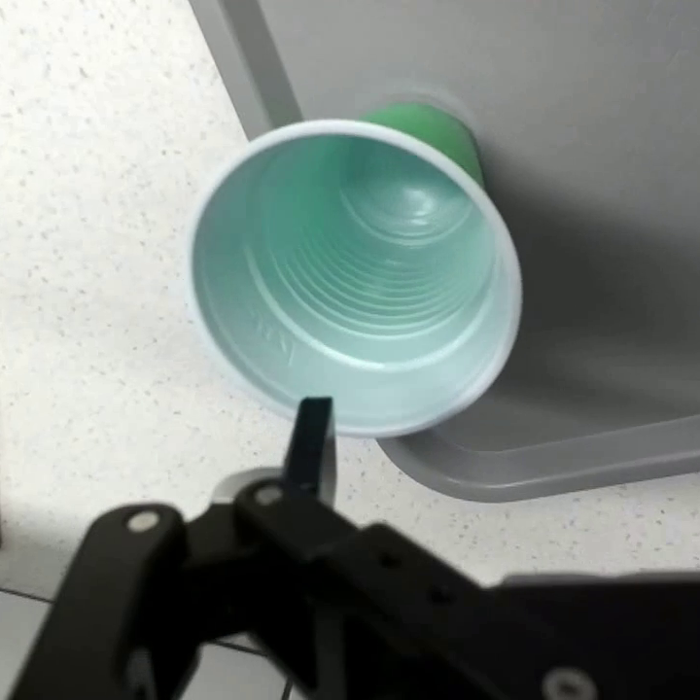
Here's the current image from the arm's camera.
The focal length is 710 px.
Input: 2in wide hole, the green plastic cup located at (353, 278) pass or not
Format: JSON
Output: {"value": false}
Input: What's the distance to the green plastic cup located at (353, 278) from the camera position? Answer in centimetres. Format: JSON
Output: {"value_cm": 26.5}
